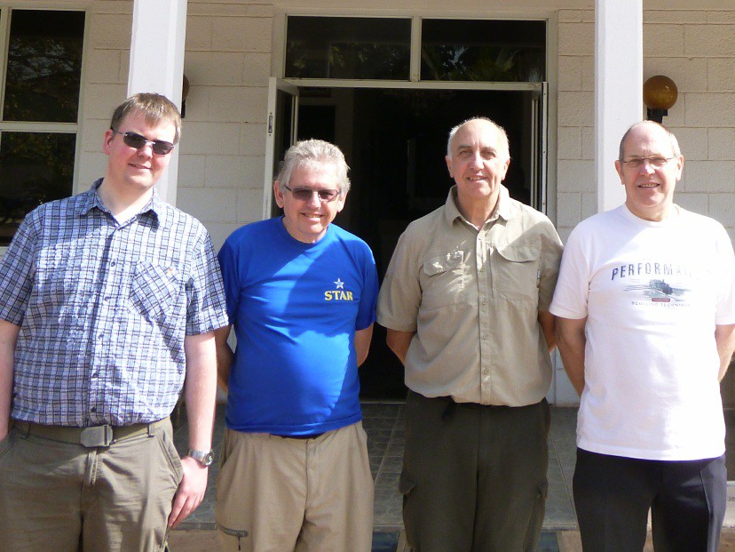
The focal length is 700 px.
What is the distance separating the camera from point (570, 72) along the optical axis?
16.7 ft

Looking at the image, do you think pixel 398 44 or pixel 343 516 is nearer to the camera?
pixel 343 516

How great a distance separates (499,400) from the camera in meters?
2.11

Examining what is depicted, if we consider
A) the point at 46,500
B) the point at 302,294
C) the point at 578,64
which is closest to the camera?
the point at 46,500

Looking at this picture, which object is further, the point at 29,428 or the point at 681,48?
the point at 681,48

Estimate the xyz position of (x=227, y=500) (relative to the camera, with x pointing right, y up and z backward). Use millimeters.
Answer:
(-412, -662, -2070)

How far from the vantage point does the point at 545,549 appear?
117 inches

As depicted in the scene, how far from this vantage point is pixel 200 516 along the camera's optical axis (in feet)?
10.5

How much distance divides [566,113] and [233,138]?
2.42m

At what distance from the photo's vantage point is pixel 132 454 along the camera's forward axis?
1.75 meters

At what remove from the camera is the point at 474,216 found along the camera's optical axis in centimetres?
224

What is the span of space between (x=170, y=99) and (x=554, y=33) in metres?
3.39

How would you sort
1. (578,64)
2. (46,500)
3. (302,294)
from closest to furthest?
1. (46,500)
2. (302,294)
3. (578,64)

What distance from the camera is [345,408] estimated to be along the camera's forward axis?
2111 millimetres

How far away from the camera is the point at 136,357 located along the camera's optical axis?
69.1 inches

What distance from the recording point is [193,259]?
189 centimetres

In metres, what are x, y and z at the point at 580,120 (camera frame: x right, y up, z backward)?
(1.53, 1.12, -5.08)

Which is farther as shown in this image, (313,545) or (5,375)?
(313,545)

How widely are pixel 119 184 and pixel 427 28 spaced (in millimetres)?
3956

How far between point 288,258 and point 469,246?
567 millimetres

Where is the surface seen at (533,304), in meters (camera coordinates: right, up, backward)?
(0.51, -0.09, -2.16)

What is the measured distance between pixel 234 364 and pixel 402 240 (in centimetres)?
67

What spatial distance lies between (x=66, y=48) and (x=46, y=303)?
4173 mm
